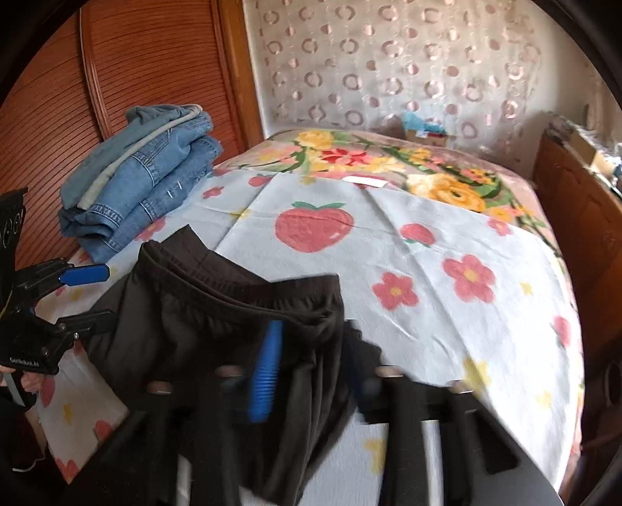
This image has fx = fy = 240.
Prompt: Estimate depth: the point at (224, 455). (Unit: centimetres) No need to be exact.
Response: Around 4 cm.

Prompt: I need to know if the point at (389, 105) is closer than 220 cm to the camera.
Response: Yes.

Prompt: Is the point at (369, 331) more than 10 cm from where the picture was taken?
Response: Yes.

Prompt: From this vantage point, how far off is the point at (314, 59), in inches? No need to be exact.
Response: Around 54 in.

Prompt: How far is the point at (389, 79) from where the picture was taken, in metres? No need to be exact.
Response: Around 1.30 m.

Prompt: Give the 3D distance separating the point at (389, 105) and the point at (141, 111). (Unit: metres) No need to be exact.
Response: Around 1.77 m.

